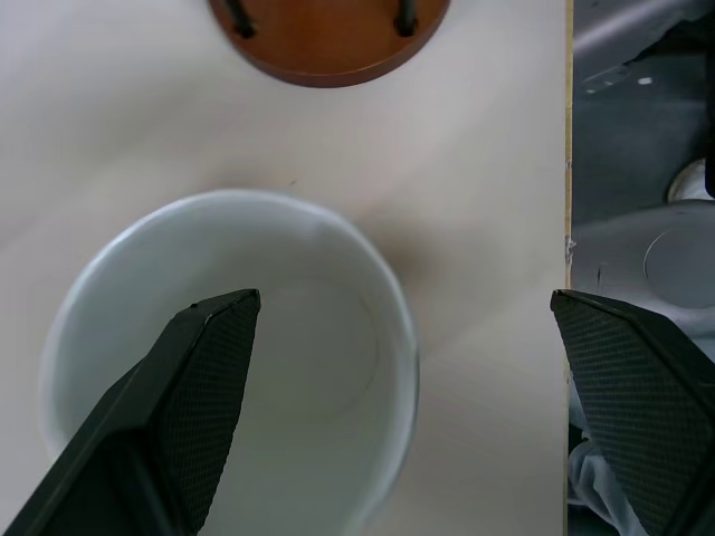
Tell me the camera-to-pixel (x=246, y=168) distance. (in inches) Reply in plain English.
About 7.4 inches from the camera.
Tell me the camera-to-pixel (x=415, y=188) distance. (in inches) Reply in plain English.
About 7.1 inches from the camera.
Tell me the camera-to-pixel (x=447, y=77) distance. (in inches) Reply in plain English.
About 7.2 inches from the camera.
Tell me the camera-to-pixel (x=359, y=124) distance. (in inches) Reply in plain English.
About 7.2 inches from the camera.
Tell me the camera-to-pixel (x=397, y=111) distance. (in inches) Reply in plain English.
About 7.2 inches from the camera.
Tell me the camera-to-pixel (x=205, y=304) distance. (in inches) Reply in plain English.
About 3.4 inches from the camera.
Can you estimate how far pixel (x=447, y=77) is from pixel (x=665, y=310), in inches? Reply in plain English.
About 8.8 inches.
